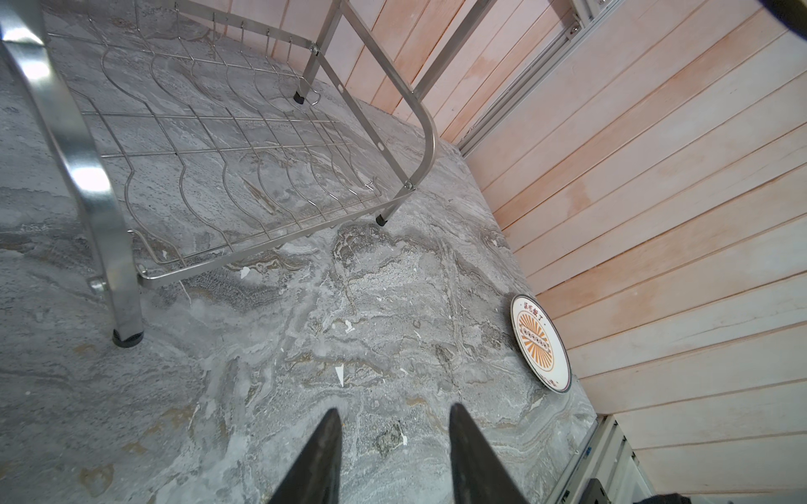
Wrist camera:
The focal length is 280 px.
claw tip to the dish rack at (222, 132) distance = 36 centimeters
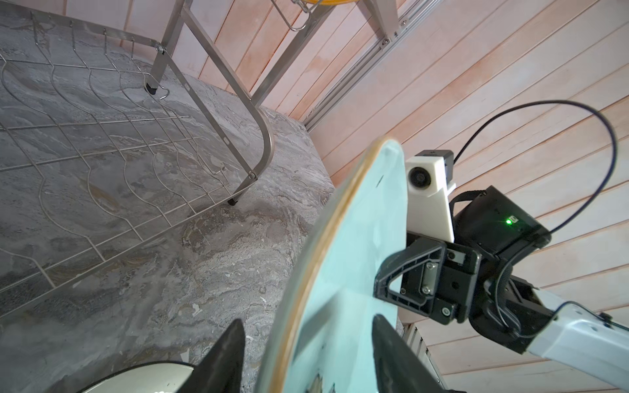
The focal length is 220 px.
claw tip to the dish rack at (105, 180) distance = 31 centimeters
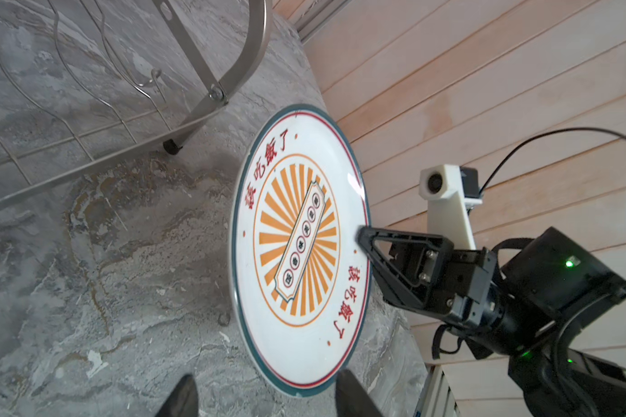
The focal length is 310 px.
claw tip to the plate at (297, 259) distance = 12 centimeters
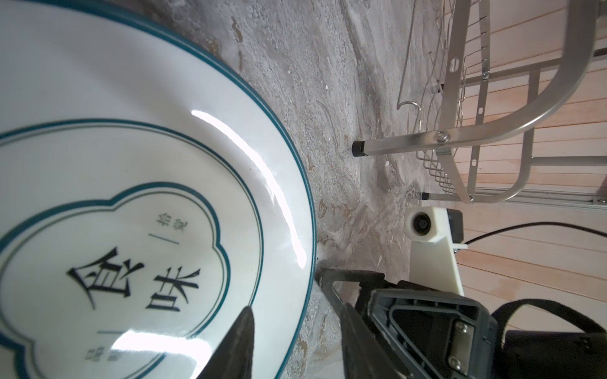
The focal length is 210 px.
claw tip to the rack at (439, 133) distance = 17 centimeters
